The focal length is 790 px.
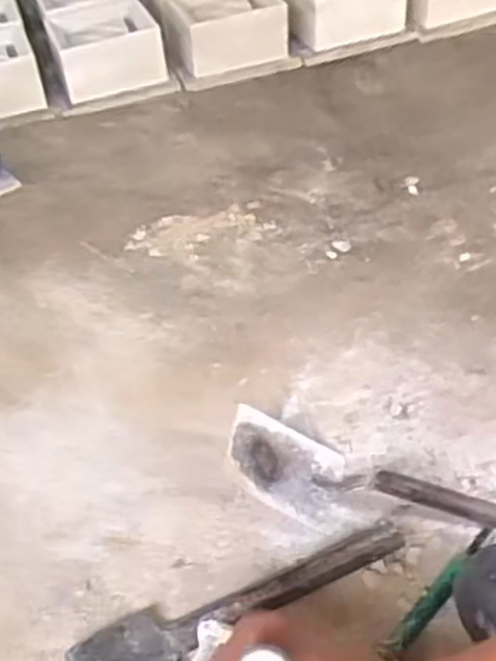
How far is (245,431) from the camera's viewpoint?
0.815 m

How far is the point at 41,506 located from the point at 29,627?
14.5cm

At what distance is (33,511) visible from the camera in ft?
2.718

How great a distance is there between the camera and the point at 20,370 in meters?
0.977

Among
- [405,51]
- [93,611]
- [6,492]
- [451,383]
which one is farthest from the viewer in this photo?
[405,51]

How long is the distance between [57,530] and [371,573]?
327mm

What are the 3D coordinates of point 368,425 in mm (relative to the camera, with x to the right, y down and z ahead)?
(136, 111, 901)

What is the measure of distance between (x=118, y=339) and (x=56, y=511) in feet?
0.895

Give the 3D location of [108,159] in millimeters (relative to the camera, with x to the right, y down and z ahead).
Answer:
(-246, -289, 1434)

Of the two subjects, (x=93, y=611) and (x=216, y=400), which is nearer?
(x=93, y=611)

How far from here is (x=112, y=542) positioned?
78.4 centimetres

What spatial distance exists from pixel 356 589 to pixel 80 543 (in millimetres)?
284

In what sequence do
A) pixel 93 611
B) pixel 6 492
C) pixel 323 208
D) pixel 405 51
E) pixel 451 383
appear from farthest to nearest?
pixel 405 51, pixel 323 208, pixel 451 383, pixel 6 492, pixel 93 611

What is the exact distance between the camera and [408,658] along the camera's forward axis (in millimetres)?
668

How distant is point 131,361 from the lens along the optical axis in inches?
38.93

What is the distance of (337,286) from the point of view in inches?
43.81

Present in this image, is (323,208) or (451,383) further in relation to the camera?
(323,208)

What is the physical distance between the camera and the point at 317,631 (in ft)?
2.251

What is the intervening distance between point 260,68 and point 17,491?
42.09 inches

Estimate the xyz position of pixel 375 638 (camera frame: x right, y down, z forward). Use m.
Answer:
(0.116, 0.280, 0.693)

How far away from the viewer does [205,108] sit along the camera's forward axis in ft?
5.098

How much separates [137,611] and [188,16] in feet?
4.301

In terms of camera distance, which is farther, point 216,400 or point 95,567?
point 216,400
